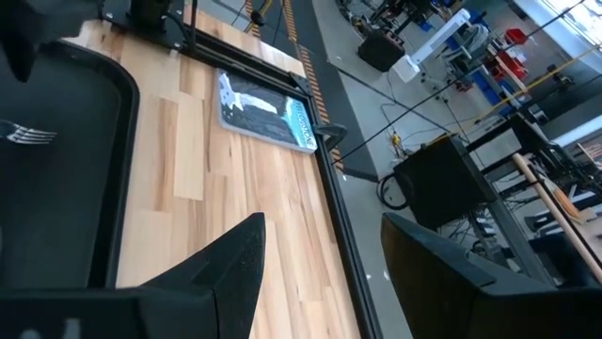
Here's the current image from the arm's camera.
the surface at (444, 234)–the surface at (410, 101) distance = 2.27 m
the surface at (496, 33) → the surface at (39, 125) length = 6.11 m
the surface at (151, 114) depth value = 0.46 m
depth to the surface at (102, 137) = 0.39 m
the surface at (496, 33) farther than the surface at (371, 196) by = 2.49 m
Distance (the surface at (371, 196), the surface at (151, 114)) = 2.08 m
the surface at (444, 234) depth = 2.73 m
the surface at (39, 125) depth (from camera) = 0.35 m
